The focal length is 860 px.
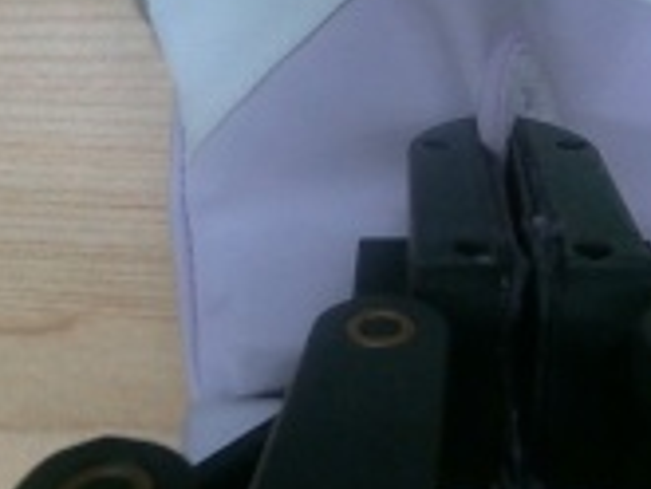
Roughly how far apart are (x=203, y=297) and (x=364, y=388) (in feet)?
0.202

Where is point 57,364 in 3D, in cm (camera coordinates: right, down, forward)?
(-4.3, 1.9, 14.7)

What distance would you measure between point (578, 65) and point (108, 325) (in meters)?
0.087

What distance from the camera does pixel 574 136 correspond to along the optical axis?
105 millimetres

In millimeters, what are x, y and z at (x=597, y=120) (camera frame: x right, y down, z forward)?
(41, -19, 126)

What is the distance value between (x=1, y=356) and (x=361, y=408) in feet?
0.329

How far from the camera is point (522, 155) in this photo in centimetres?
10.3

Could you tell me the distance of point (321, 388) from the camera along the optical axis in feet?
0.221

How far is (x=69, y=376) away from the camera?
0.479 ft

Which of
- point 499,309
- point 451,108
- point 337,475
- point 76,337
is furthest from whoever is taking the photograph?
point 76,337

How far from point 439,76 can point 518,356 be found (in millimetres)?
56

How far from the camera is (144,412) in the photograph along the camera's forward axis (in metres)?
0.141

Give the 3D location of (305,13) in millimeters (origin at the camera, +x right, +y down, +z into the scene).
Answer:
(-3, -37, 135)

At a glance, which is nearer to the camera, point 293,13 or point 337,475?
point 337,475

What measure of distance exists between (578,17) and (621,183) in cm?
3.0

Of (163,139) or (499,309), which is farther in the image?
(163,139)

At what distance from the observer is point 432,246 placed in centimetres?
8.3

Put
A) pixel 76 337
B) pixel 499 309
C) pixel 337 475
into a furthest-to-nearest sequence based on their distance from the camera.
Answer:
pixel 76 337, pixel 499 309, pixel 337 475

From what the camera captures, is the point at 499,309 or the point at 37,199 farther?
the point at 37,199

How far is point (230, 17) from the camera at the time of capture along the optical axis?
139 millimetres

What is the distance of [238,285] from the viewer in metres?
0.122

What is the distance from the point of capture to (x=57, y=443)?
0.144m

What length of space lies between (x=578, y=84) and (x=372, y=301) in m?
0.067
